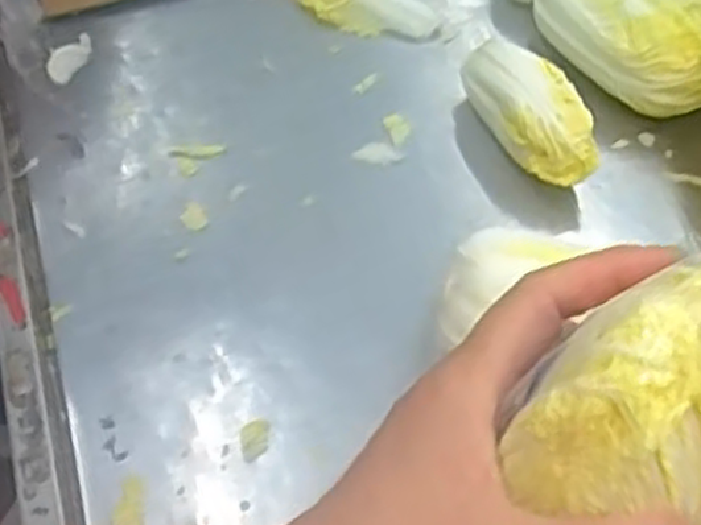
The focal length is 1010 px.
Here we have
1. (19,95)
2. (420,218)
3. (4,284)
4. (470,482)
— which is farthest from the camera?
(19,95)

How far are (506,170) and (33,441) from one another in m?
0.33

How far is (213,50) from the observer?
69.6cm

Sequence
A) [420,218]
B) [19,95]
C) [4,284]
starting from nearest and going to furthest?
[4,284], [420,218], [19,95]

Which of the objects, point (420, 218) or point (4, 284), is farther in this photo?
point (420, 218)

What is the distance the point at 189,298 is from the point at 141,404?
2.80 inches

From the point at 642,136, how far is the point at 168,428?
348 millimetres

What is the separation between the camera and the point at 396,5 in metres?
0.71

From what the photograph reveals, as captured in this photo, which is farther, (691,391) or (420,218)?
(420,218)

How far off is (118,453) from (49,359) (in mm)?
75

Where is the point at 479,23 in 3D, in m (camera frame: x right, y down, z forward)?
(0.092, -0.170, 0.709)

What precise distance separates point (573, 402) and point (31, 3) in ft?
1.93

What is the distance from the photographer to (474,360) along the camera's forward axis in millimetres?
287

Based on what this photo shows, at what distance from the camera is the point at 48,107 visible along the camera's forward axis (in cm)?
67.3

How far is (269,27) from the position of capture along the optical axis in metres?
0.71

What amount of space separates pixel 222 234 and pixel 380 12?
21.5 cm

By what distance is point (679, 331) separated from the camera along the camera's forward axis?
239 mm

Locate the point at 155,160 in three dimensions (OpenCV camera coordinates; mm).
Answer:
(-124, -65, 639)

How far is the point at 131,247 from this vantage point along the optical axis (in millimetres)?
599

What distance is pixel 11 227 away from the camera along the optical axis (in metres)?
0.58

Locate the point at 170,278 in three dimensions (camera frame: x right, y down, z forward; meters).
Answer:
(-0.105, 0.010, 0.586)

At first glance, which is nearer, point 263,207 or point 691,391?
point 691,391

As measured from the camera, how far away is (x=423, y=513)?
0.27 m
